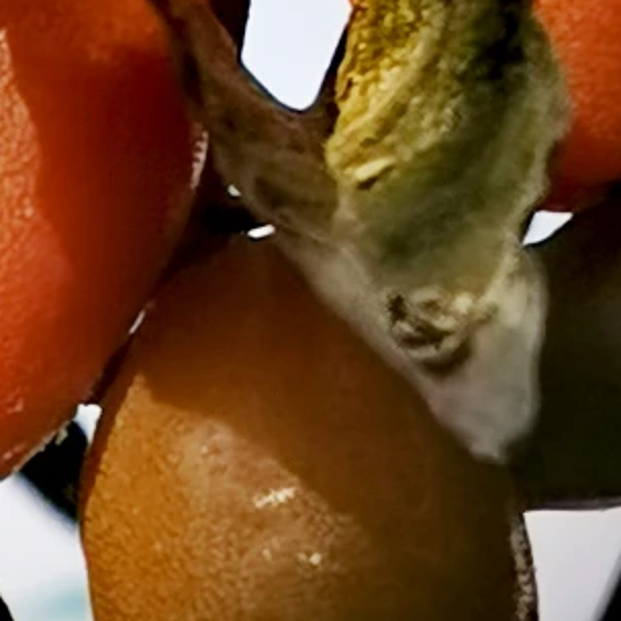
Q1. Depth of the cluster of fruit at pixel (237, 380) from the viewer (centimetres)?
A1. That's 10.8 centimetres.

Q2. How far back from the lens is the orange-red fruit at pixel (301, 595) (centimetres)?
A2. Roughly 10.5 centimetres.

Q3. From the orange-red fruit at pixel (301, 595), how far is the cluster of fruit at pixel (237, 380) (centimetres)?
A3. Straight line: 0.7 centimetres.

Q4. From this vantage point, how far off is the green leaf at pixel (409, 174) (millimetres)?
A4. Roughly 97 millimetres.

